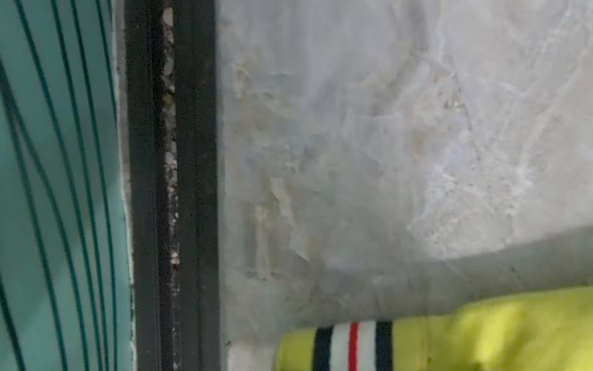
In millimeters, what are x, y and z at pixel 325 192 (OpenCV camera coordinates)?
(9, 2, 113)

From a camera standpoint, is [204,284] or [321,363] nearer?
[321,363]

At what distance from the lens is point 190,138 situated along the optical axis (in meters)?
0.12

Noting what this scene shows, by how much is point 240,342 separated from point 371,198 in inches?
2.21

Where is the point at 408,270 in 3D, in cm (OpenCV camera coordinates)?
(3.2, 2.3, 11.0)

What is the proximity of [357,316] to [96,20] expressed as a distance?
0.403 ft

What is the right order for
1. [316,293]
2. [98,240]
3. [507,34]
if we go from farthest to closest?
[98,240] → [316,293] → [507,34]

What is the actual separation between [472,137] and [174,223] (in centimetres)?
9.2

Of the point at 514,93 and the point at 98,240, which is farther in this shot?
the point at 98,240

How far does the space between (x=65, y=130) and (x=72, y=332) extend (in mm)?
58

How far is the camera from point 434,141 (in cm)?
10.4

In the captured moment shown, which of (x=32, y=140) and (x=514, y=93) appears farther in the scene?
(x=32, y=140)

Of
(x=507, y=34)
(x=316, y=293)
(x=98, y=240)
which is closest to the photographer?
(x=507, y=34)

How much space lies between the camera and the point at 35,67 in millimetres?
128

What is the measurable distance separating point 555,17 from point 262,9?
0.08m

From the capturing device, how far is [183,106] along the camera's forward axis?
0.12m

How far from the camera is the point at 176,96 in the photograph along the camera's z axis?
0.12 meters

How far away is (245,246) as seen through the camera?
12.0 centimetres

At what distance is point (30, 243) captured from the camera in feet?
0.42

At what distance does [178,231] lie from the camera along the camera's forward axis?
130mm

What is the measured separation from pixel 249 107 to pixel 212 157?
18mm

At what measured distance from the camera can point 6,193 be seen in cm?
12.4

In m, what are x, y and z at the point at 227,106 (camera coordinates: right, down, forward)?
(-0.019, -0.021, 0.117)
